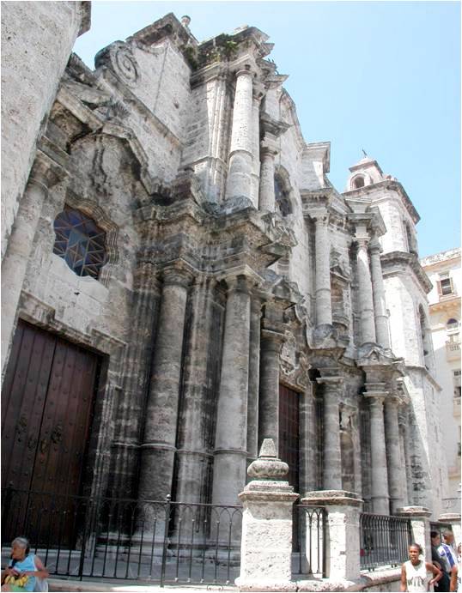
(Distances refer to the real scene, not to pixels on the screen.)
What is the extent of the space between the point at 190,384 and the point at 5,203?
14.8 ft

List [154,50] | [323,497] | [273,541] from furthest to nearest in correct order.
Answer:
[154,50] → [323,497] → [273,541]

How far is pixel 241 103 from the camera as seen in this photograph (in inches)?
471

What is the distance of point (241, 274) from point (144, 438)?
3291 millimetres

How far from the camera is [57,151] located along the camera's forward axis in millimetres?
7086

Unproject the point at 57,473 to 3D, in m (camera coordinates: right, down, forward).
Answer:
(-2.42, 2.46, 7.57)

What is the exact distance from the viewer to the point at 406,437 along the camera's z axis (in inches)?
708

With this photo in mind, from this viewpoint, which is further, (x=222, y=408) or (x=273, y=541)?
(x=222, y=408)

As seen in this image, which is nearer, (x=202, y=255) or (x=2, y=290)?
(x=2, y=290)

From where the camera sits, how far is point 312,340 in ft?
47.8

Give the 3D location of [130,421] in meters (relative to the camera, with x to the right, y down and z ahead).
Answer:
(-1.56, 1.95, 8.48)

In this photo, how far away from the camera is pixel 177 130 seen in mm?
12078

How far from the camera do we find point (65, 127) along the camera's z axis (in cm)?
773

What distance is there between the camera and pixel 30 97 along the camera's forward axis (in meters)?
6.21

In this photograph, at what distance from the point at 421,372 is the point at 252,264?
39.2 feet

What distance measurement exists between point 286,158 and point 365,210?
4.11 meters

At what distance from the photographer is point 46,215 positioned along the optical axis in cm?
754

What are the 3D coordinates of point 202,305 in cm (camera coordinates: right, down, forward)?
(-51, 17, 972)

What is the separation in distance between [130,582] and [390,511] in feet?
36.9

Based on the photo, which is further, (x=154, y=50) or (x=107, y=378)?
(x=154, y=50)

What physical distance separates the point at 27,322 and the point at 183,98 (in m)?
7.25

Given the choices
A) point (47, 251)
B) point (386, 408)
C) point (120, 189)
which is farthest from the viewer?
point (386, 408)

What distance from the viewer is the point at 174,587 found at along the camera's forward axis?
5359mm
